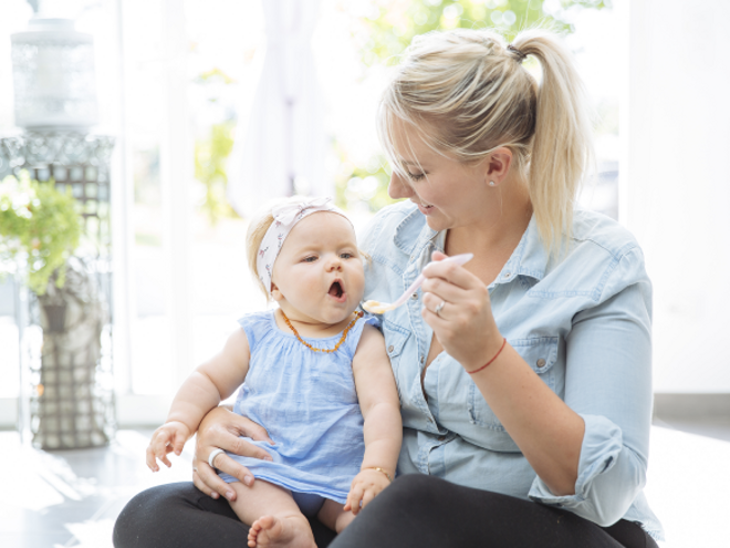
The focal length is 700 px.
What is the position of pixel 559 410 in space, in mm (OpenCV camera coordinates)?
(282, 198, 1019)

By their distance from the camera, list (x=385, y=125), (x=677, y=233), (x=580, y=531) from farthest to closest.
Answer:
(x=677, y=233) → (x=385, y=125) → (x=580, y=531)

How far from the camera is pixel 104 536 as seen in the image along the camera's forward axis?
219 centimetres

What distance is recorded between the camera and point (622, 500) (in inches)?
40.8

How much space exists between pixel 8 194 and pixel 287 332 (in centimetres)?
200

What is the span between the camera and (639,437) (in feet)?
3.48

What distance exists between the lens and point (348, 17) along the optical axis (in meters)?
7.32

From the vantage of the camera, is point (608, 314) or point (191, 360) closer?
point (608, 314)

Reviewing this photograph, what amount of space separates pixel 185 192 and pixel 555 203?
2548mm

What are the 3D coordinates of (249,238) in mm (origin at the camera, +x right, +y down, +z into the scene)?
(-257, -79, 1561)

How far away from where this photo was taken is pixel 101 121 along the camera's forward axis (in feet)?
10.6

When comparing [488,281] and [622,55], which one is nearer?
[488,281]

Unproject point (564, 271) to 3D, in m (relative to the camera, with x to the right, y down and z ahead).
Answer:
(0.34, 0.00, 1.21)

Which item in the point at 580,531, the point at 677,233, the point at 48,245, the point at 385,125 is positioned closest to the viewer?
the point at 580,531

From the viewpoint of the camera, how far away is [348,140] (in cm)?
719

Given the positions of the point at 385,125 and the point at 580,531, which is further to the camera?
the point at 385,125

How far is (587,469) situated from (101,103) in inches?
115

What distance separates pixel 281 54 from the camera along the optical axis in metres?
3.30

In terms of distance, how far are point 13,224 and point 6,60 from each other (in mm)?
1194

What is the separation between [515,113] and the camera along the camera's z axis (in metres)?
1.31

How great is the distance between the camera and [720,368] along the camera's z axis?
352 cm

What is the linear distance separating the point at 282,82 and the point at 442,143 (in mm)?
2196

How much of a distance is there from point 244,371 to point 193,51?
11.3ft
